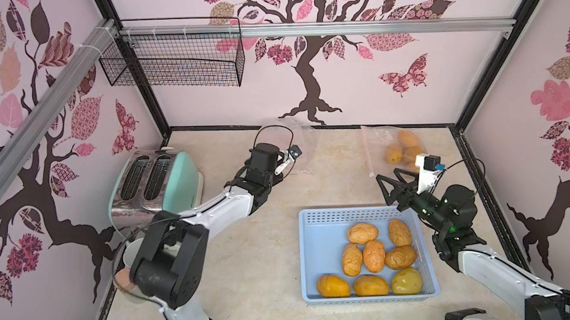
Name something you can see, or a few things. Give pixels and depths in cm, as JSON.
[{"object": "yellow green potato", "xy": [408, 279], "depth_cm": 82.2}, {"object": "black wire basket", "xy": [208, 59], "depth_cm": 80.3}]
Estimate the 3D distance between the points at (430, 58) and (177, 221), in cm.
96.4
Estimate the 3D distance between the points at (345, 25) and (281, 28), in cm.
19.7
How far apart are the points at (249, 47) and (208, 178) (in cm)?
46.2
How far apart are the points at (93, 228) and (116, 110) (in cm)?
35.7
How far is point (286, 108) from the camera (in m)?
1.226
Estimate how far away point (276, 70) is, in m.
1.091
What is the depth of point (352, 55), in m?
1.051
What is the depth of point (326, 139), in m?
1.201
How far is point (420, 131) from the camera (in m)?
1.218
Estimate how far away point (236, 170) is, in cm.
73.8
